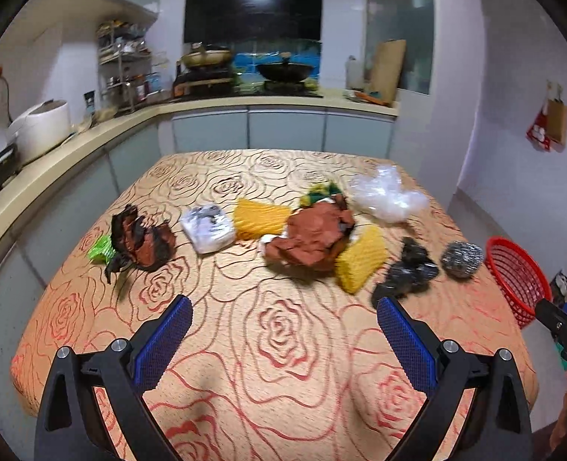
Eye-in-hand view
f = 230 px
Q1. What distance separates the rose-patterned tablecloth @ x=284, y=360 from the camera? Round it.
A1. 17 cm

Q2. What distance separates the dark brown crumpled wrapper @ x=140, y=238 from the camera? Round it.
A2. 23 cm

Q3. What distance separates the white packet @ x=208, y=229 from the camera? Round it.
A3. 26 cm

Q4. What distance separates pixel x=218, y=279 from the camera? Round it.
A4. 24 cm

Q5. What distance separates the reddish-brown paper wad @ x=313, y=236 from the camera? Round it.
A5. 22 cm

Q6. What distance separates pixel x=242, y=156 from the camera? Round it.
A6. 54 cm

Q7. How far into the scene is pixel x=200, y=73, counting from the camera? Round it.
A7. 91 cm

